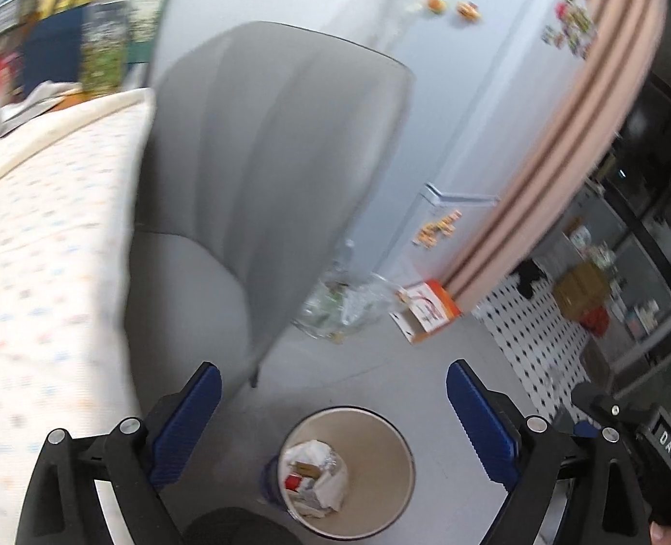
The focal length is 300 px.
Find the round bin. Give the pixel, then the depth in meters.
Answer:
(348, 474), 0.568 meters

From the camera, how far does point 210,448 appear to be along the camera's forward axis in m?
0.66

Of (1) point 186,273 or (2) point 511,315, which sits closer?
(1) point 186,273

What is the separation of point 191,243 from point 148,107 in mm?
300

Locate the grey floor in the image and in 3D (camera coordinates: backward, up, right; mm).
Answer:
[405,360], at (-1083, -334, 270)

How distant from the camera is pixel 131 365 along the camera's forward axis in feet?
1.19

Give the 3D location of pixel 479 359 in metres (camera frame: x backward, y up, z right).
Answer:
(-1.210, -0.395, 0.661)

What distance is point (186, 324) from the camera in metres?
0.44

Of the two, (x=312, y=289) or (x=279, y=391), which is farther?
(x=279, y=391)

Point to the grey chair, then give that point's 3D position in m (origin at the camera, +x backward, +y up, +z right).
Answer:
(260, 176), at (-0.441, 0.151, -0.117)

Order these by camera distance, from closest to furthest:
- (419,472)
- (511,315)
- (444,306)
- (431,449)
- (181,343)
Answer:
(181,343)
(419,472)
(431,449)
(444,306)
(511,315)

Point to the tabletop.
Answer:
(18, 273)

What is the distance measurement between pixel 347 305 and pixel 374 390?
12.89 inches

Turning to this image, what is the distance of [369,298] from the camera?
2.968ft

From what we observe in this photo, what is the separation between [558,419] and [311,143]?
1732mm

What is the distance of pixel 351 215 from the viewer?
319mm

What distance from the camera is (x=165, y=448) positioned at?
0.202 feet

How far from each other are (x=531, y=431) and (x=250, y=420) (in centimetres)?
85.0

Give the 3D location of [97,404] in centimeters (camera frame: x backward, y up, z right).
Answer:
(-10.7, -6.8, -12.5)

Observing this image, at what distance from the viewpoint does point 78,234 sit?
0.524 feet

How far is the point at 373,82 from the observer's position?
1.040 feet
